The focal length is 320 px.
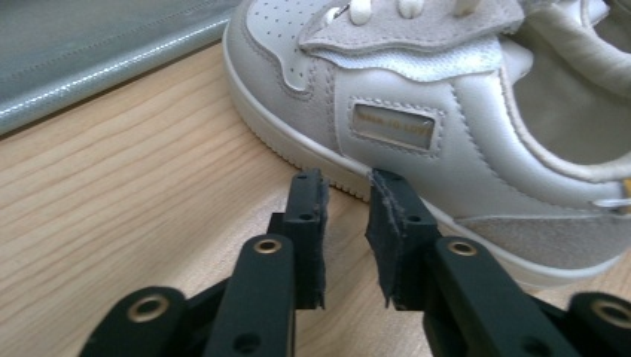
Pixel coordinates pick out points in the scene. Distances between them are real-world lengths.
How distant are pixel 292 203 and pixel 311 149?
24 millimetres

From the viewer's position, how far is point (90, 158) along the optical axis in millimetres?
122

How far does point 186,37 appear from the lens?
0.153 meters

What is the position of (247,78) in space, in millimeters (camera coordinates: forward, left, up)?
(119, 25, 37)

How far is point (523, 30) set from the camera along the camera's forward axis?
10.1 centimetres

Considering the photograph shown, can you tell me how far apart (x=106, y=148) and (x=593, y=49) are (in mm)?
166

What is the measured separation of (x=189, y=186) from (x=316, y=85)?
0.198 feet

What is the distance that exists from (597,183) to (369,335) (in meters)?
0.072

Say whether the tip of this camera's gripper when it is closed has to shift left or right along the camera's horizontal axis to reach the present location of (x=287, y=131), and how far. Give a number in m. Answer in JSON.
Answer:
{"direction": "left", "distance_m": 0.019}

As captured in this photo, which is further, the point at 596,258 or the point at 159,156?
the point at 159,156

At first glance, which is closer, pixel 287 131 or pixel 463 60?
pixel 463 60

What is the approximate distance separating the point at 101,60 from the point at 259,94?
8.0 cm

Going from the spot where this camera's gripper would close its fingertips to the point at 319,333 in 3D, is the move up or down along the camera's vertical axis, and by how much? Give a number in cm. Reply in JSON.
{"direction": "down", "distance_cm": 4.0}

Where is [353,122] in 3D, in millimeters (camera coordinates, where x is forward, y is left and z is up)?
(85, -10, 15)

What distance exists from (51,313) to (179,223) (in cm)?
4.2

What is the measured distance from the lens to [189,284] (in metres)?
0.102

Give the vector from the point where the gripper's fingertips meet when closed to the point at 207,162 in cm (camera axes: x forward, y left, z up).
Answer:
(1.3, 5.2, 1.4)

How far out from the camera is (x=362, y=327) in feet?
0.332

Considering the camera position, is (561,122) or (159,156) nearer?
(561,122)

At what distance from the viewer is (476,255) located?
0.066 m

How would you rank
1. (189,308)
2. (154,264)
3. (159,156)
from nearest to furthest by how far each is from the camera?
(189,308), (154,264), (159,156)

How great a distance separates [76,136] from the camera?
0.416ft

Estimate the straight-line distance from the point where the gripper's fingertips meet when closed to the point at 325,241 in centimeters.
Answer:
1.6

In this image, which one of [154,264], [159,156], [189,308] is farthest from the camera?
[159,156]

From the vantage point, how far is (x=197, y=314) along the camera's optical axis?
63mm

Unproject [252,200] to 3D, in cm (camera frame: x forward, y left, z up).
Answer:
(12.0, 2.4, -0.8)

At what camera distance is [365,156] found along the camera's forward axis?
0.089m
